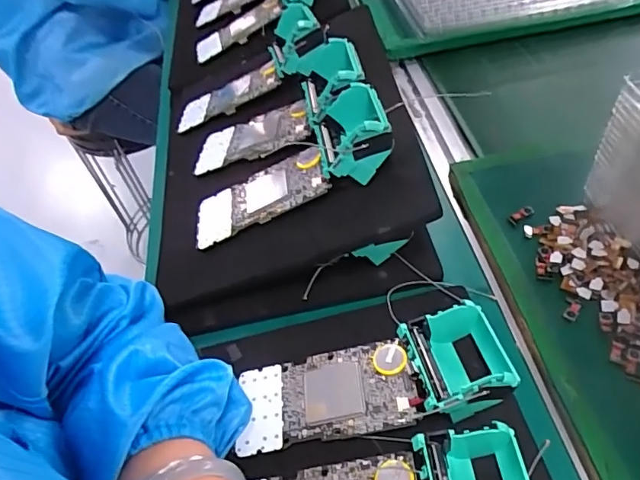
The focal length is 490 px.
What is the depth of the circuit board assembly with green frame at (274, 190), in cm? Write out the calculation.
Edge pixels: (199, 210), (388, 123)
Physical size ≈ 17.7 cm
Size in pixels = √((388 − 199)² + (210 − 123)²) = 208 px
Depth = focal length × physical size ÷ size in pixels = 490 × 17.7 ÷ 208 = 41.7 cm
